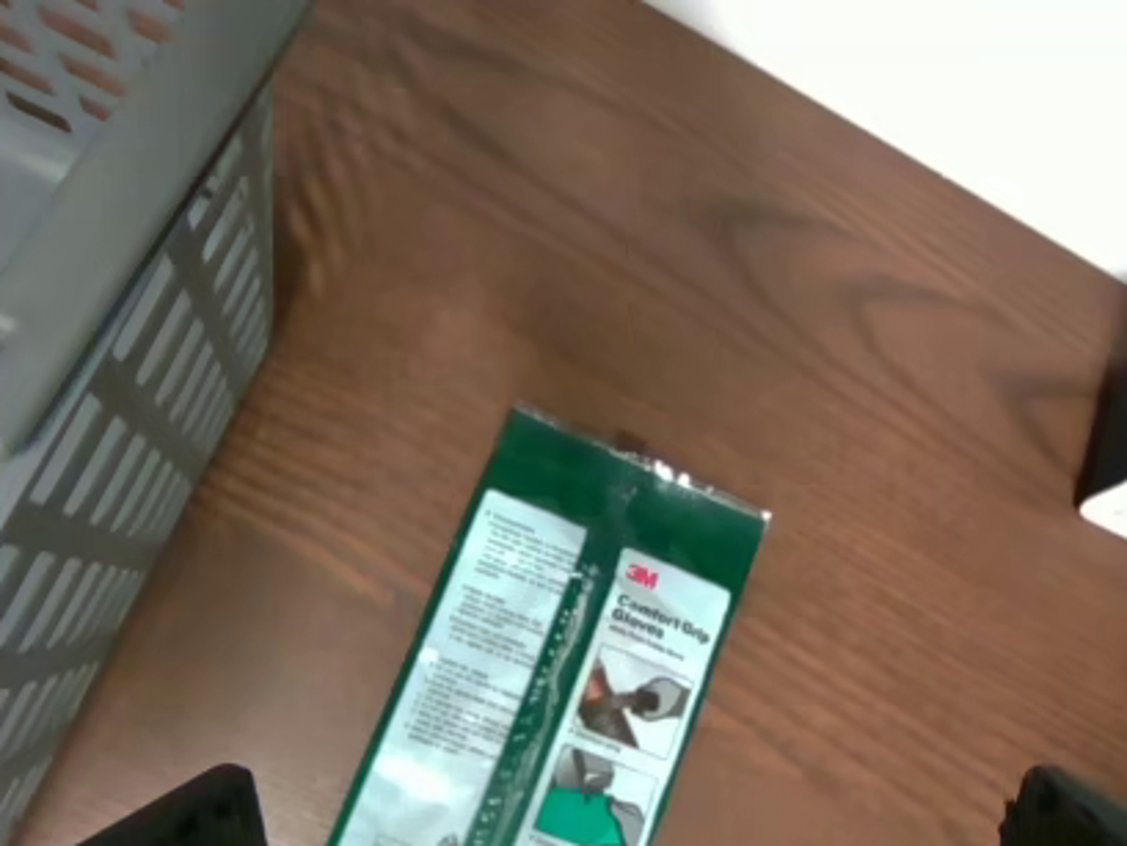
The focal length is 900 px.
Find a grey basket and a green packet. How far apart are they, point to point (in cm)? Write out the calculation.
Grey basket: at (9, 147), depth ~ 37.3 cm
Green packet: at (505, 803), depth ~ 39.5 cm
Difference in the image plane ~ 35.0 cm
Depth difference = 39.5 - 37.3 = 2.2 cm
Distance = sqrt(difference in the image plane**2 + depth difference**2) = sqrt(35.0**2 + 2.2**2) = 35.1 cm
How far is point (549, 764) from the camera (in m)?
0.401
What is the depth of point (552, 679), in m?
0.410
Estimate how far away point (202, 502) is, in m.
0.397
